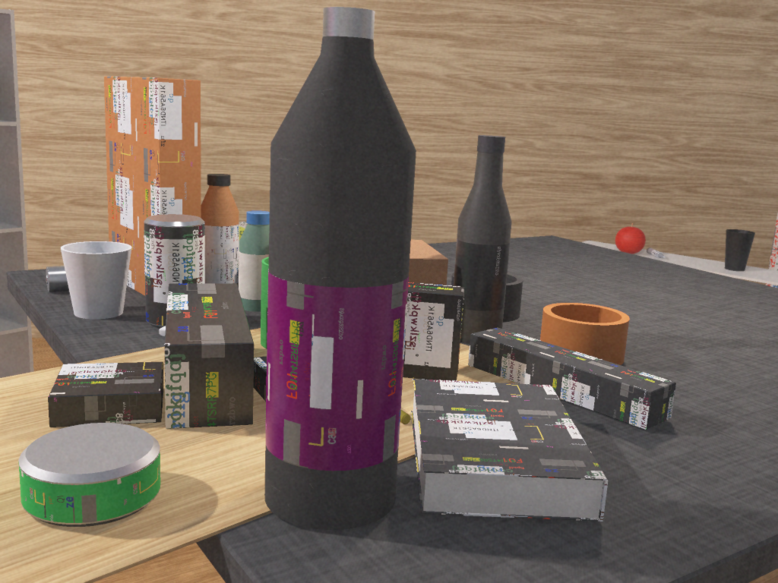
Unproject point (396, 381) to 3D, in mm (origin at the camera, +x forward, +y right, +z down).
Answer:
(498, 5, 56)

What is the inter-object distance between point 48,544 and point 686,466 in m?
0.455

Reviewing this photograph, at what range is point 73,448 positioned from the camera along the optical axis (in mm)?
507

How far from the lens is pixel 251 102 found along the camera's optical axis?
122.55 inches

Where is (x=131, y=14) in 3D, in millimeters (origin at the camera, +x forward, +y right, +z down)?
(2993, -970, -1044)

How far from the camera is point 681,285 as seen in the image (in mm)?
1270

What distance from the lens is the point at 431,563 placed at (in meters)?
0.468

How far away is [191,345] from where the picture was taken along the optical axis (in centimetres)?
61.6

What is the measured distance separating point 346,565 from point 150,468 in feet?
0.462

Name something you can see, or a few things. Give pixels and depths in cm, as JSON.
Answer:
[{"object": "box", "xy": [207, 357], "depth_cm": 62.1}]

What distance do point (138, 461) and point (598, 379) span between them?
0.401m

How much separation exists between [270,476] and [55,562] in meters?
0.132

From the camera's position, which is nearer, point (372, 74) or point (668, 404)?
point (372, 74)

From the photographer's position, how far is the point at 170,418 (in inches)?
24.63

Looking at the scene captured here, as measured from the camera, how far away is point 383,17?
308.6 cm

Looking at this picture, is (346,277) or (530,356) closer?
(346,277)

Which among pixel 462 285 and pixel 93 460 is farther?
pixel 462 285

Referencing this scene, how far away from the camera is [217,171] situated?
316.2 centimetres
